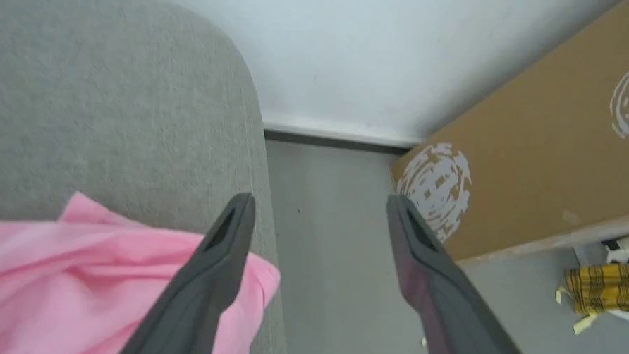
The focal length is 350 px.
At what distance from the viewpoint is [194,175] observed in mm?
268

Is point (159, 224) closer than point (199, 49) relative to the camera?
Yes

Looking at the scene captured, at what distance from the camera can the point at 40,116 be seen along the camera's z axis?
0.23 meters

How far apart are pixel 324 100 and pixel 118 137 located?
398mm

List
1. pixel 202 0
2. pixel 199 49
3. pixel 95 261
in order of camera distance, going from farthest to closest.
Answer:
1. pixel 202 0
2. pixel 199 49
3. pixel 95 261

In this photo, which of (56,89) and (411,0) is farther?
(411,0)

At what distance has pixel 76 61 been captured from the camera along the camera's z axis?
10.49 inches

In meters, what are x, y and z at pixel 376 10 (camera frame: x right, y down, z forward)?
(0.081, -0.219, 0.444)

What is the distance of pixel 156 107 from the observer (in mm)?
280

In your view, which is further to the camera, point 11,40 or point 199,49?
point 199,49

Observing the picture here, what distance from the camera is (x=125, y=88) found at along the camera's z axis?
27.4cm

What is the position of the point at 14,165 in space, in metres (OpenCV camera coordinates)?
(-0.185, -0.007, 0.213)

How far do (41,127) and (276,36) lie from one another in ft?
1.04

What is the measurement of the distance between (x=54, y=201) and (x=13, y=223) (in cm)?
2.5

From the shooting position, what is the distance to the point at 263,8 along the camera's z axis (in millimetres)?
426

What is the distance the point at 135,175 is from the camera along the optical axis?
245 millimetres

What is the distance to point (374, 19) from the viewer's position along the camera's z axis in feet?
1.50

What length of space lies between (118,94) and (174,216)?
0.361ft

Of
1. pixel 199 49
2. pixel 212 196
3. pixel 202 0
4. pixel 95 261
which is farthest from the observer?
pixel 202 0

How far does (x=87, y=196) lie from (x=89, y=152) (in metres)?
0.03

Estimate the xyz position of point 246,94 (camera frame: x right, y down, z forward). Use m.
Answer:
(-0.067, -0.081, 0.341)

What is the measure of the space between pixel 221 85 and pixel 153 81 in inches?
2.36

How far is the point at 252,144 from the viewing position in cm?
31.4
